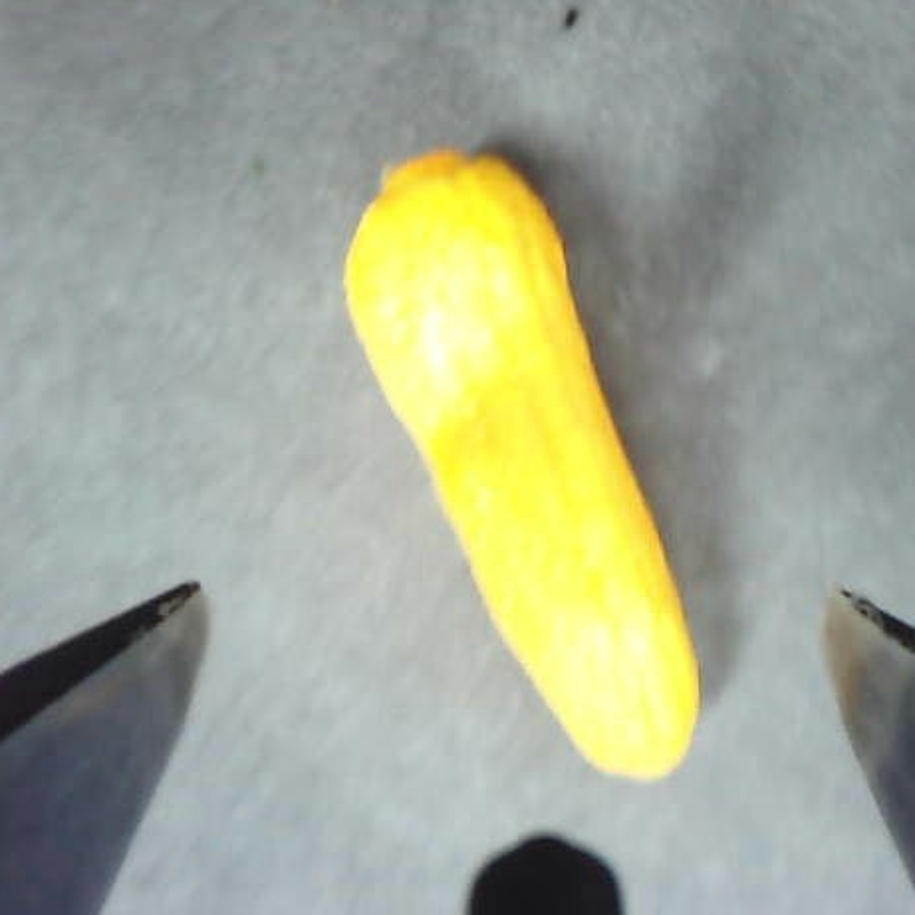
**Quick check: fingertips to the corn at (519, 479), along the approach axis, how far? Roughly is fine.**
The corn at (519, 479) is 0.04 m ahead.

